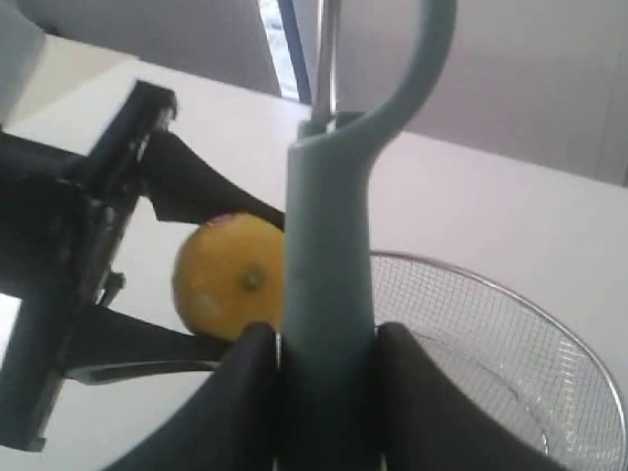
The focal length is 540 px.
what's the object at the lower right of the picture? a wire mesh basket
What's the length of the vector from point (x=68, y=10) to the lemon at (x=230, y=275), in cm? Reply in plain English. That's roughly 232.7 cm.
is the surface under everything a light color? yes, it's a whitish surface.
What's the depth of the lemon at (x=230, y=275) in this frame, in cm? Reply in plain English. 22.1 cm.
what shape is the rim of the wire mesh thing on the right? round, like a circle
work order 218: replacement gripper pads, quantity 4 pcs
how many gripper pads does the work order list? 4 pcs
